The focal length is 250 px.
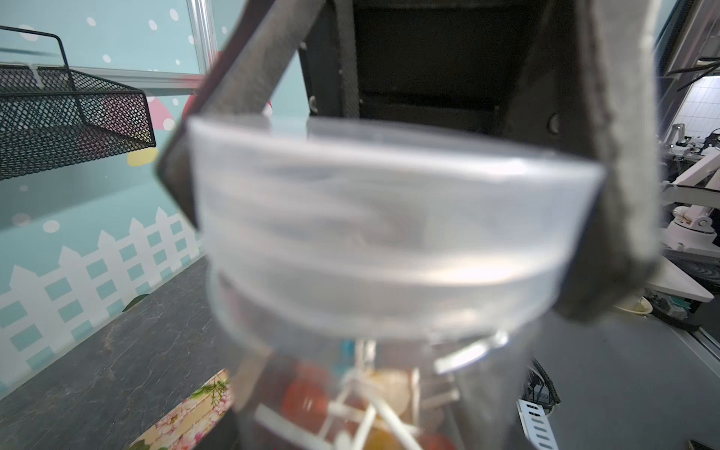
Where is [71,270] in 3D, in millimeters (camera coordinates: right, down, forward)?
(-557, 94, 478)

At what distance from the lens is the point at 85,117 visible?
42.4 cm

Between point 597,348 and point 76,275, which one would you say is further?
point 597,348

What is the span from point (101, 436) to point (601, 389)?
815mm

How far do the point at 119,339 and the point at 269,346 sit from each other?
0.64 m

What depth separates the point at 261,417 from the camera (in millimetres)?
61

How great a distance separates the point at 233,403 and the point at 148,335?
0.60m

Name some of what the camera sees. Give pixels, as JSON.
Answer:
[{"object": "jar", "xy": [389, 389]}]

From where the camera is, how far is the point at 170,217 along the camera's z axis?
2.158 feet

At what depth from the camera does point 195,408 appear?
15.11 inches

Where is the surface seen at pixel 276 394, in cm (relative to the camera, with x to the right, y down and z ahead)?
(-2.2, 4.1, 6.2)

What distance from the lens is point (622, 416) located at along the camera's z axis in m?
0.42

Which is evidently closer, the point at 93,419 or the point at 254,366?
the point at 254,366

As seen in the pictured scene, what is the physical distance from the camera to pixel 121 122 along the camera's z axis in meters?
0.41

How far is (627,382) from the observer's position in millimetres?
477

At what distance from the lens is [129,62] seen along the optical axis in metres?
0.52

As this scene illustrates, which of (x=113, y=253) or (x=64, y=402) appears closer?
(x=64, y=402)

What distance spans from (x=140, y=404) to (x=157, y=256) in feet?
1.17
